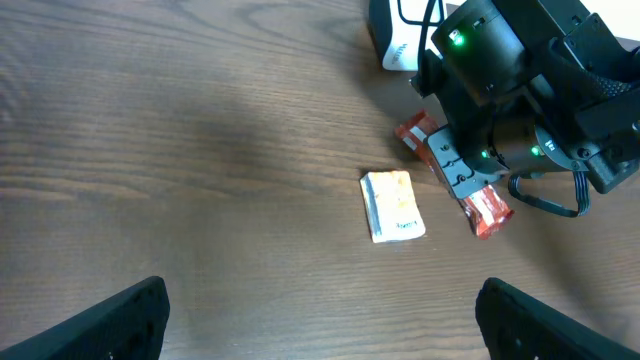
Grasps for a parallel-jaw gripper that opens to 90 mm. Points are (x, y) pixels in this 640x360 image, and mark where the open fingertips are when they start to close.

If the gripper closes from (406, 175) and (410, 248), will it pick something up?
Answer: Yes

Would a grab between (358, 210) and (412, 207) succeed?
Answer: Yes

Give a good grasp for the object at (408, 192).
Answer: [[348, 191], [415, 192]]

